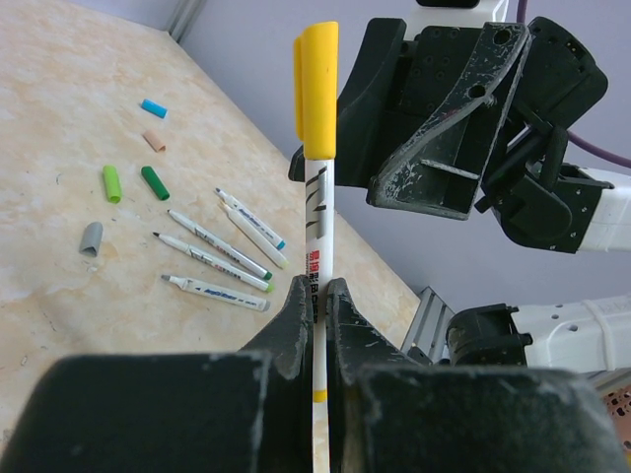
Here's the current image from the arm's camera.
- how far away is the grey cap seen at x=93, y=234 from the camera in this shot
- 0.312 metres
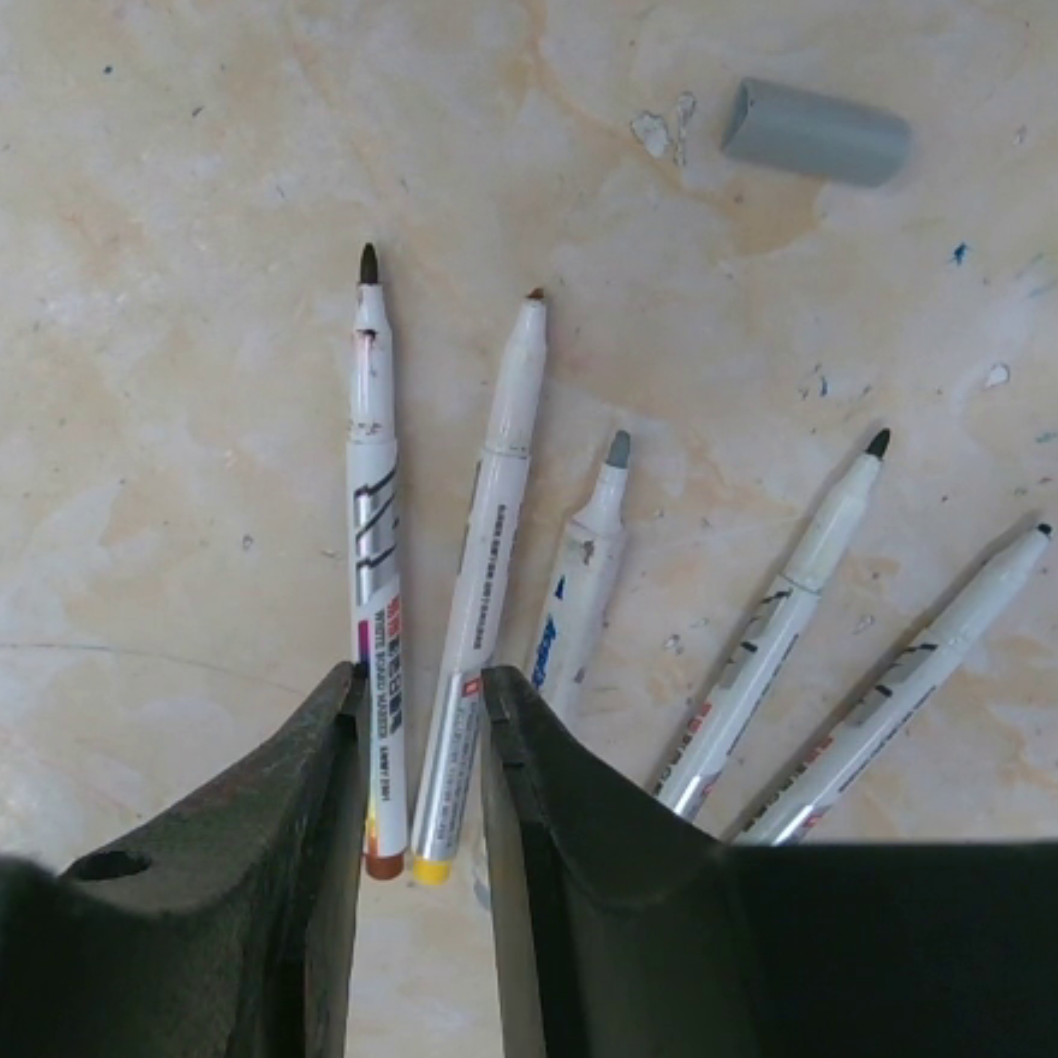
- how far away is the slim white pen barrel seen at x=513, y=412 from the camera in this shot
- 0.179 metres
